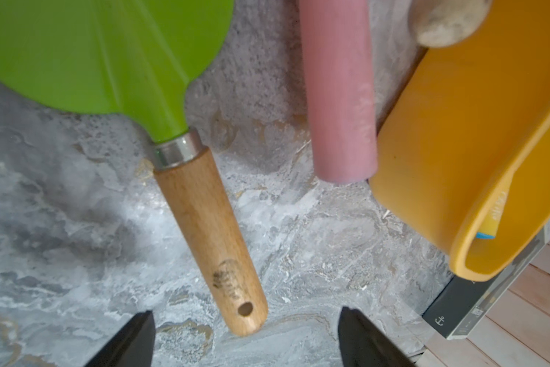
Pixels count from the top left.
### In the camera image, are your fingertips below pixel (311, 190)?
Yes.

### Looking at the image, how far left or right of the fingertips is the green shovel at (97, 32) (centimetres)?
It's 4.0 cm to the left.

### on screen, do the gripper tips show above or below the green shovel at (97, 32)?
The gripper tips appear below the green shovel at (97, 32) in the shot.

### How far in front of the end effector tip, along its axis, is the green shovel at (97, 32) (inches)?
I'd say 0.5 in.

